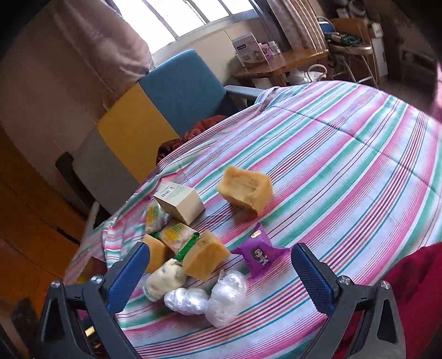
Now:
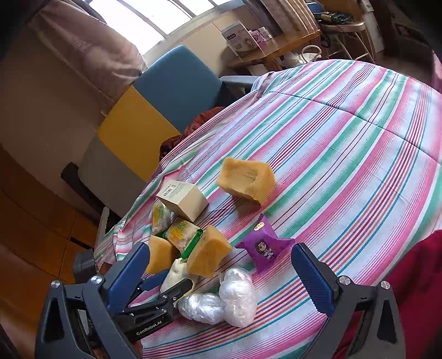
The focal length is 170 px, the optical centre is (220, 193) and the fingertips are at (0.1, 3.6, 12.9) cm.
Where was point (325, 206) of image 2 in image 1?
[319, 220]
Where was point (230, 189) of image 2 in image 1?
[229, 197]
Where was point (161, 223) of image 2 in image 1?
[155, 223]
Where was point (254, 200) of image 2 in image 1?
[252, 209]
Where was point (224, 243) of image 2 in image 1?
[223, 247]
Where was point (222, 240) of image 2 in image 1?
[221, 245]
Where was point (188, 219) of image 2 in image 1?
[184, 222]
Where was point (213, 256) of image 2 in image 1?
[211, 259]
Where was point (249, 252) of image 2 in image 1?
[245, 257]
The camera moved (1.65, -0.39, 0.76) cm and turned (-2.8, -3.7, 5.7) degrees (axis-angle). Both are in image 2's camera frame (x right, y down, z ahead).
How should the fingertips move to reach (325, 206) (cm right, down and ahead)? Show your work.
Match in image 1: (319, 220)
Lens distortion: significant, but it mostly cancels in the depth
Corrected for the turn = (319, 220) rotated by (2.8, 3.7, -5.7) degrees = (336, 202)
Parallax in x = 336 - 325 = 11 px
Pixels from centre = 336 - 220 = 116 px
Depth = (focal length * move right - pixels from centre * move ahead) / parallax = (170 * 1.65 - 116 * 0.76) / 11 = (280.5 - 88.16) / 11 = 192.34 / 11 = 17.5 cm
Right of the camera ~ 12.5 cm
Down from the camera ~ 1.6 cm
From the fingertips = (right, down, depth) - fingertips = (12.5, 1.6, 17.5) - (0.1, 3.6, 12.9) = (12.4, -2.0, 4.6) cm
Between the fingers? no
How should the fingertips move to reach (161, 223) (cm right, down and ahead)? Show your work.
Match in image 1: (155, 223)
Lens distortion: too large to triangulate
Estimated depth ~ 35.5 cm
Right of the camera ~ -13.0 cm
Down from the camera ~ 6.7 cm
From the fingertips = (right, down, depth) - fingertips = (-13.0, 6.7, 35.5) - (0.1, 3.6, 12.9) = (-13.1, 3.1, 22.6) cm
Between the fingers? no
